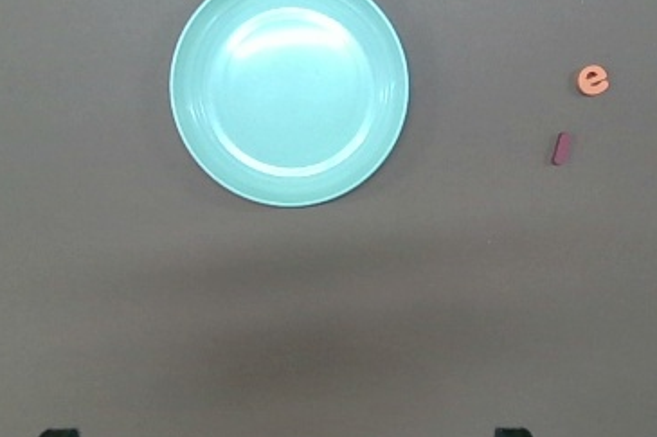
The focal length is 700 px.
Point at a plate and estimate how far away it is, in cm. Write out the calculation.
Position in the image: (288, 65)
Edges: (170, 86), (407, 86)
Span in pixels = 407 − 170 = 237 px
Actual span ≈ 19.7 cm
Depth = focal length × actual span / span in pixels = 700 × 19.7 / 237 = 58.2 cm
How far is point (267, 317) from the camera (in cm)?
62.9
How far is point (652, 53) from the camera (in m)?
0.60
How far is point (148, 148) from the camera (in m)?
0.61
